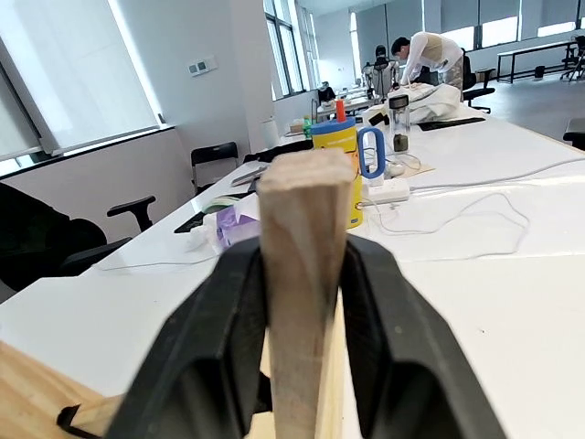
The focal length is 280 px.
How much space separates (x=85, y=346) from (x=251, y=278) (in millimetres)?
482

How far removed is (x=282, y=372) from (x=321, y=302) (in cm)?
3.5

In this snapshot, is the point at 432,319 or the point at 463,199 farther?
the point at 463,199

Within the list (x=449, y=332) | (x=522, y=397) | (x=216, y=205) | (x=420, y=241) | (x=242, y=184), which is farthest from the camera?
(x=242, y=184)

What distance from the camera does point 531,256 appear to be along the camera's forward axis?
375 millimetres

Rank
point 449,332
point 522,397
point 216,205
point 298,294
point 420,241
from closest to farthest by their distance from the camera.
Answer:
point 449,332
point 298,294
point 522,397
point 420,241
point 216,205

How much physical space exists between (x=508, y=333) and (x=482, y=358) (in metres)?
0.046

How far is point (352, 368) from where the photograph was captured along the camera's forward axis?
7.1 cm

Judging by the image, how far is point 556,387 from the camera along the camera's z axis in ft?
0.744

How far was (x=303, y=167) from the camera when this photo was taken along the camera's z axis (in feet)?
0.250

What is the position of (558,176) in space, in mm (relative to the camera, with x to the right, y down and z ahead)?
(529, -114, 557)

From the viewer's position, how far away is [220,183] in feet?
3.850

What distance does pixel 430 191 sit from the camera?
633 millimetres

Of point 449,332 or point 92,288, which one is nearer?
point 449,332

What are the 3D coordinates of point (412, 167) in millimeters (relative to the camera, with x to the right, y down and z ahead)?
(330, -186, 792)

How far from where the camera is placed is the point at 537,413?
0.699 feet

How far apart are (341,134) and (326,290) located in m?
0.448

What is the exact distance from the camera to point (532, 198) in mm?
507

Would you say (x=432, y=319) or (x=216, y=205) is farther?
(x=216, y=205)

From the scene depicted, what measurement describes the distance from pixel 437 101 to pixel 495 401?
1.318 metres

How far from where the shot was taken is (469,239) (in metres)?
0.441

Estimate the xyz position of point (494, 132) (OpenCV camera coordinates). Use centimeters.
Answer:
(66.4, -34.0, 93.7)

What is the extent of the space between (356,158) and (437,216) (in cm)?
18.8
